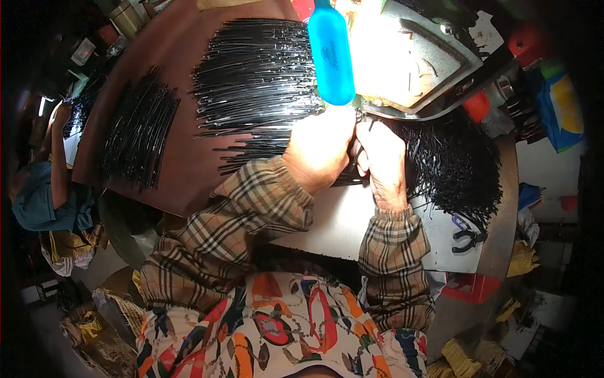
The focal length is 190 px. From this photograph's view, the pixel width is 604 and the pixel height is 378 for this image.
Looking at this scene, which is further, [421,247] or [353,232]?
[353,232]

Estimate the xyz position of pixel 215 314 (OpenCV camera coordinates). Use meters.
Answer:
(-0.096, 0.131, 0.176)

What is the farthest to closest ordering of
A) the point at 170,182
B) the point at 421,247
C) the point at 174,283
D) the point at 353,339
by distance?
the point at 170,182, the point at 421,247, the point at 353,339, the point at 174,283

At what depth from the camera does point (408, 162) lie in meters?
0.32

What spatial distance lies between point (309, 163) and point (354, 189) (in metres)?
0.15

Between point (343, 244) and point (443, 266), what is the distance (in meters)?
0.27

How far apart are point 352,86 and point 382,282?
0.29m

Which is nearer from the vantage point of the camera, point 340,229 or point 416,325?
point 416,325

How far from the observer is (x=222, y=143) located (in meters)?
0.31

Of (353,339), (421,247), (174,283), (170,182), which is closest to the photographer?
(174,283)

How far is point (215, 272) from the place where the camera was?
0.707 feet

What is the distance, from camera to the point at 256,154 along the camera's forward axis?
12.01 inches

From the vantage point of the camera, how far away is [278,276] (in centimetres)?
34.1

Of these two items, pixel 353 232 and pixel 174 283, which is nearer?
pixel 174 283

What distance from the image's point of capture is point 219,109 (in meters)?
0.29

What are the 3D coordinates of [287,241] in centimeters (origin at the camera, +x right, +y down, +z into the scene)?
(-1.9, 6.8, 30.7)

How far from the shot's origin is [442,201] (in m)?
0.32

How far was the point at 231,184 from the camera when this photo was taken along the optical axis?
8.02 inches

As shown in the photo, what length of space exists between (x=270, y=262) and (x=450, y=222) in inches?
16.28

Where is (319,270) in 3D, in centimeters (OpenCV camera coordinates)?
(4.5, 15.7, 41.0)

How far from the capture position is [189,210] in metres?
0.30

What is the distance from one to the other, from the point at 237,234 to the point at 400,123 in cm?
34.7

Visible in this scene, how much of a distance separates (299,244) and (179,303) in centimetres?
20.4
